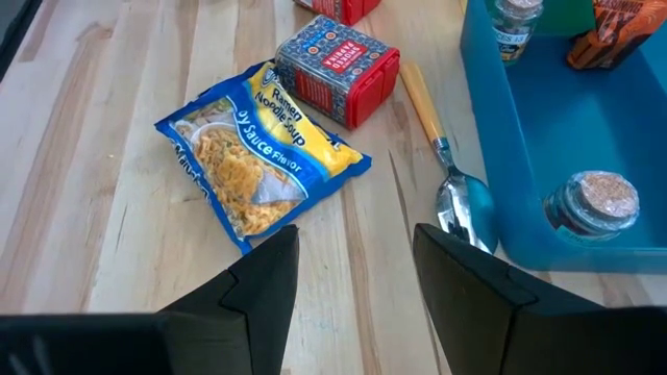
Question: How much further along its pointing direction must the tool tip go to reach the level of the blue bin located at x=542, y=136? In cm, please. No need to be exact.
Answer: around 18 centimetres

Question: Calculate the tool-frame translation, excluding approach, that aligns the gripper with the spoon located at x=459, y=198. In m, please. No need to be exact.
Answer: right 0.08 metres; down 0.04 metres

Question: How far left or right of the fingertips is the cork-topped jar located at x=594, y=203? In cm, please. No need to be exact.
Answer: right 13 centimetres

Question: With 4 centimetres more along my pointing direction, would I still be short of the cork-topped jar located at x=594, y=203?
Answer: yep

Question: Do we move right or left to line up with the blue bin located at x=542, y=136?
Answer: right

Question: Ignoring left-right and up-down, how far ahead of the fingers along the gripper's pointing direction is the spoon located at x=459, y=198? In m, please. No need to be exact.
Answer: around 0.13 metres

